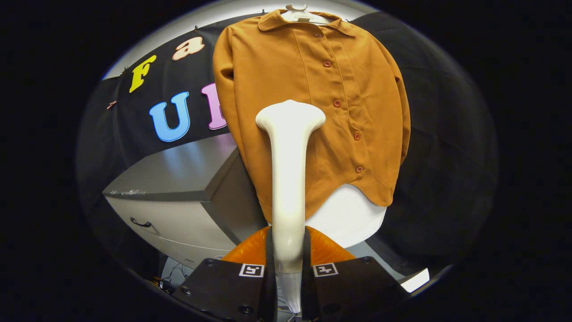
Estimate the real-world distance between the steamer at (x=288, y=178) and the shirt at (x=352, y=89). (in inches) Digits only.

9.8

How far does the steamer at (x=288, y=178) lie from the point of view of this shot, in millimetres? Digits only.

142

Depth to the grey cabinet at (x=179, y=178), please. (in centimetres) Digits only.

17.5

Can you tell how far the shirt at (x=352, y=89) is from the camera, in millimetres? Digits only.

234

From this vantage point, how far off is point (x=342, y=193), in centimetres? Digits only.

31.3

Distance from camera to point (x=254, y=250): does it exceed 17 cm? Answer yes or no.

no

